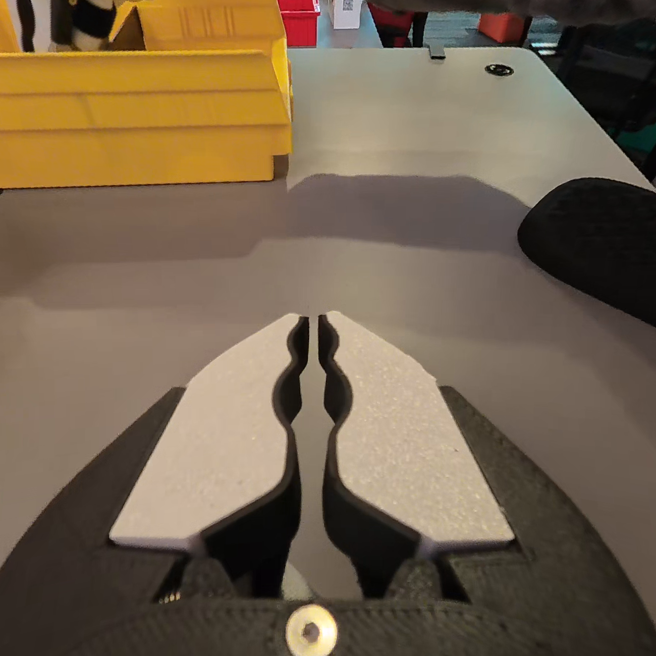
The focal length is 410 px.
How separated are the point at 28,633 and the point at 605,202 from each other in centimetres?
39.7

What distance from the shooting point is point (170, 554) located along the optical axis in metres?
0.059

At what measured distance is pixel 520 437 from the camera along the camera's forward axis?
0.219 m

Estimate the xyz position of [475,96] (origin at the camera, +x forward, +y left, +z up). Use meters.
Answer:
(0.487, -0.167, 0.262)

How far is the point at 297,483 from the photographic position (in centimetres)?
7.5

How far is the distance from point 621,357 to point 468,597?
0.258m

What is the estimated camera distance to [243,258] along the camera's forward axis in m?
0.304

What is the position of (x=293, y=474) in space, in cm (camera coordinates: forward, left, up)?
(7.2, 0.6, -2.7)

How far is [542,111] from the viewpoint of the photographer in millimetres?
465

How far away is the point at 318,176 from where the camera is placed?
37.6 cm

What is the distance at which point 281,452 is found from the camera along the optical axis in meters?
0.076

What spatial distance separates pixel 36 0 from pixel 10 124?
3.56 inches

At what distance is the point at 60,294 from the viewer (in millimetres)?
275

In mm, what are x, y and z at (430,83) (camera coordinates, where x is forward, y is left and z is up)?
(509, -120, 289)

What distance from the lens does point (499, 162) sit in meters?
0.398

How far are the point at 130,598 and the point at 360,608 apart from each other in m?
0.031
